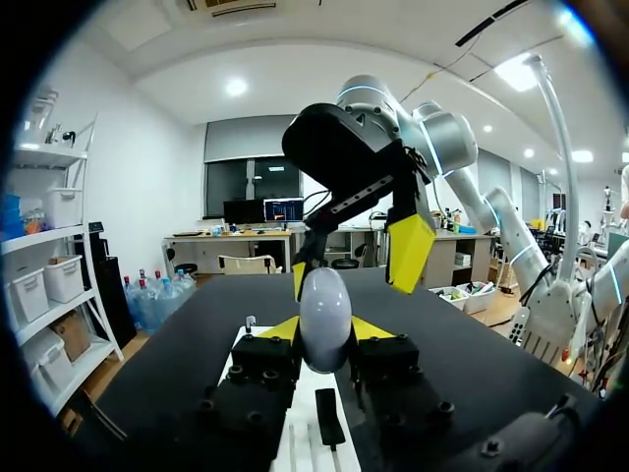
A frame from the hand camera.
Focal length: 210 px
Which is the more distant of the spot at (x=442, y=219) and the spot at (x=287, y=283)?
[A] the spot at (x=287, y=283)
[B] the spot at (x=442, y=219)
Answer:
B
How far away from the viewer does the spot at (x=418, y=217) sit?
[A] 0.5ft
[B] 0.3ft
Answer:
B
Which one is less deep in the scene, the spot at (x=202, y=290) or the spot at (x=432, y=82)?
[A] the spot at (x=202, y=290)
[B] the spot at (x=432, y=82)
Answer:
A
